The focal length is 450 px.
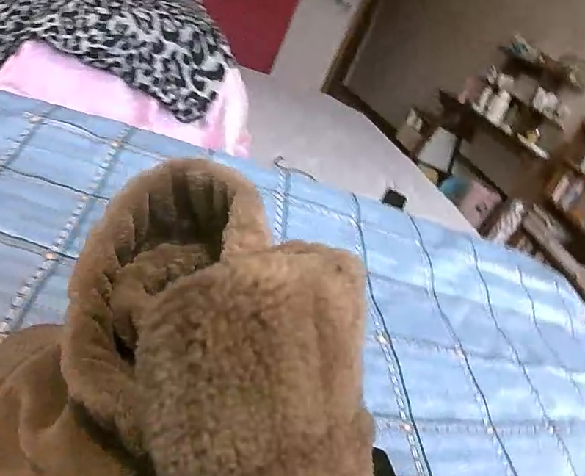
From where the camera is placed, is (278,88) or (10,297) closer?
(10,297)

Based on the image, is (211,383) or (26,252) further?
(26,252)

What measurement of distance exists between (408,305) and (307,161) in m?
1.022

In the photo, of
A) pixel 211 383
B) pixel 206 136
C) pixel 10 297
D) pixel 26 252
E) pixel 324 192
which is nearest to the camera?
pixel 211 383

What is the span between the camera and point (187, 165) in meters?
0.119

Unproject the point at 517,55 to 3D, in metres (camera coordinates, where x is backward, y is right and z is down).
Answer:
(-3.007, 1.750, -1.464)

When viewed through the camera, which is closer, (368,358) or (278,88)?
(368,358)

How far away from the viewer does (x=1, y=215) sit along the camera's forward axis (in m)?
0.411

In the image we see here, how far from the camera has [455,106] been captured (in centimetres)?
334.1

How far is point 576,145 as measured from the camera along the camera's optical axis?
2.388 meters

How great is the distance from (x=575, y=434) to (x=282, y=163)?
1151 mm

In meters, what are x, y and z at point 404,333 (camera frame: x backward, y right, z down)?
(-0.558, 0.145, 0.120)

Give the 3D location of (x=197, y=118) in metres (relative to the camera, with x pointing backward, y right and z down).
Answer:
(-1.017, -0.216, -0.283)

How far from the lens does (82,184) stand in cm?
52.5

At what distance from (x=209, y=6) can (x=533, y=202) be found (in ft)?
8.607

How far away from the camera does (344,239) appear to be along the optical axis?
0.686m

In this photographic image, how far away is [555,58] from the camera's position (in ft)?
9.056

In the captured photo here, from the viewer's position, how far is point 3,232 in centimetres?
39.4

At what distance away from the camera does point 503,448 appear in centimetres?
44.0

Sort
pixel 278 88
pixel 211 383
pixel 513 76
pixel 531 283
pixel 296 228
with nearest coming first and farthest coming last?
pixel 211 383 < pixel 296 228 < pixel 531 283 < pixel 278 88 < pixel 513 76

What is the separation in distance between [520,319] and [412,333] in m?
0.316

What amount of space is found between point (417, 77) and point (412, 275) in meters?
4.132

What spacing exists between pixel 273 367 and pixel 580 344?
0.934m
